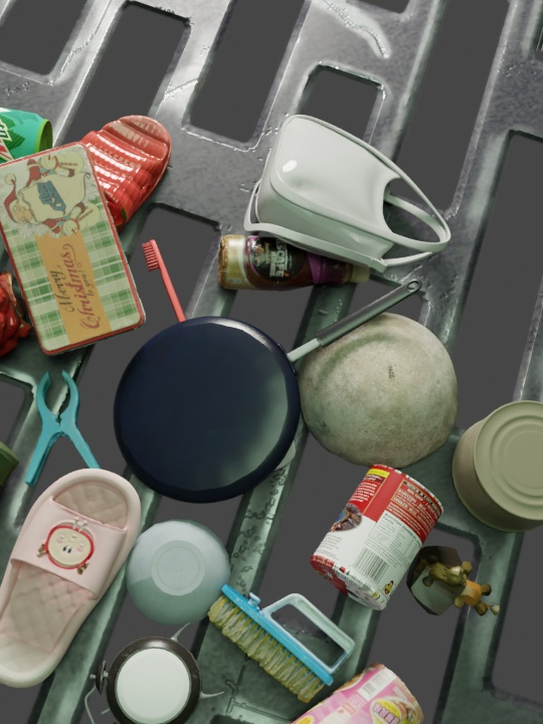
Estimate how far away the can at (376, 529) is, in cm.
92.0
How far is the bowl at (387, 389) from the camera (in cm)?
97.6
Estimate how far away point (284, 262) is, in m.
0.989
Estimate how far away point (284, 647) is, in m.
0.869
